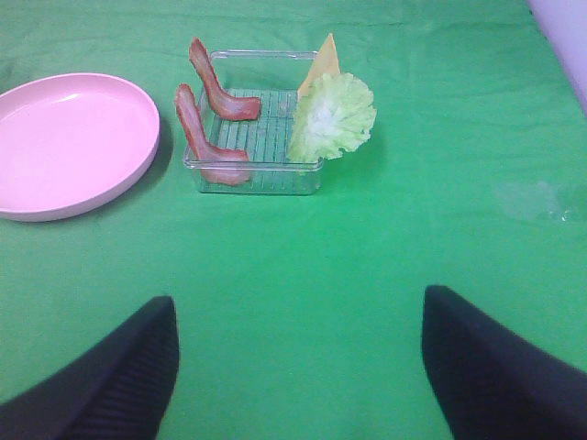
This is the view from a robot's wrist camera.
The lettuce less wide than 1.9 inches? no
